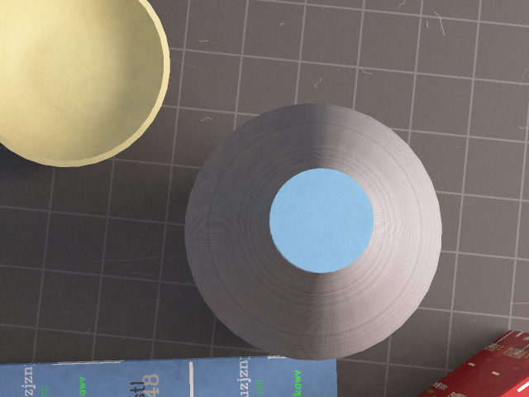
Operator: Taking depth into account, what's the distance between the bottle at column 312, row 231 and the bowl at column 78, row 77 in millimetres? A rough figure will do.
Robot: 338 millimetres
Operator: What is the range offset of the bowl at column 78, row 77 behind the bottle at column 312, row 231 in millimetres? A rough figure will do.
Robot: 312 millimetres
Operator: Distance of the spot at column 128, row 26 relative to the spot at column 417, row 391 in millimetres? A rough figure will do.
Robot: 232 millimetres
